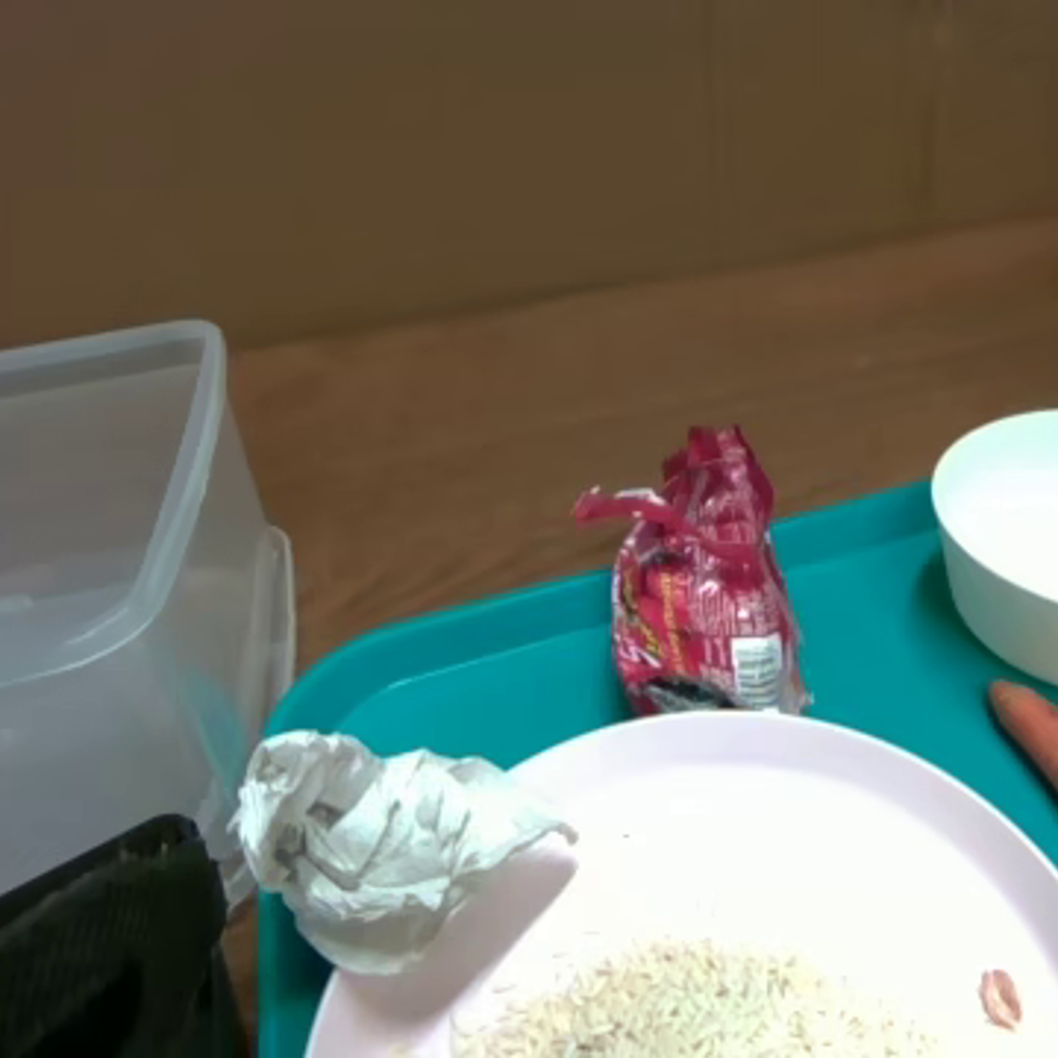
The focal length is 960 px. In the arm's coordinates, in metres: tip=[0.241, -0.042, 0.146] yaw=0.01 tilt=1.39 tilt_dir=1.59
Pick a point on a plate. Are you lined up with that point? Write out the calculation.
Plate: at (783, 839)
Where the gripper would land if lowered vertically: below the picture
Error right in the picture ≈ 0.022 m
Error up in the picture ≈ 0.104 m
Picture right, in the arm's axes = (cos(yaw), sin(yaw)) = (cos(0.01), sin(0.01)) = (1.000, 0.010)
Picture up, in the arm's axes = (-sin(yaw), cos(yaw)) = (-0.010, 1.000)
Move = error right × picture right + error up × picture up = 0.022 × (1.000, 0.010) + 0.104 × (-0.010, 1.000) = (0.021, 0.104) m
Goal = tip + move = (0.241, -0.042) + (0.021, 0.104) = (0.262, 0.062) m
Distance to move = √(0.021² + 0.104²) = 0.106 m
Lined up (within 0.02 m)? 0.106 ≥ 0.02, so no
